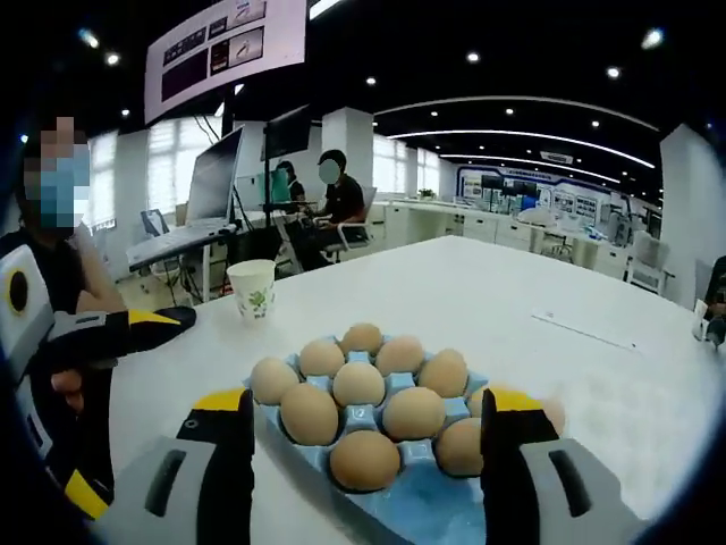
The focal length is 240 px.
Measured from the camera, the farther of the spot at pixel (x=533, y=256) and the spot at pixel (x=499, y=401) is the spot at pixel (x=533, y=256).
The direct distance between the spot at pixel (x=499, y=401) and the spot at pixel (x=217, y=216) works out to 60 cm.
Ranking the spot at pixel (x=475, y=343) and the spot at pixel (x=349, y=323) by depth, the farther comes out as the spot at pixel (x=349, y=323).
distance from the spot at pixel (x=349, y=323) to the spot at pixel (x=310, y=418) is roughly 21 cm
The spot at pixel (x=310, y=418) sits 13 cm from the camera.
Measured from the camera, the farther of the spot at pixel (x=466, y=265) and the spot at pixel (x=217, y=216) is the spot at pixel (x=466, y=265).
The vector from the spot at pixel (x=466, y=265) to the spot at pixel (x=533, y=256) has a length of 39 cm.
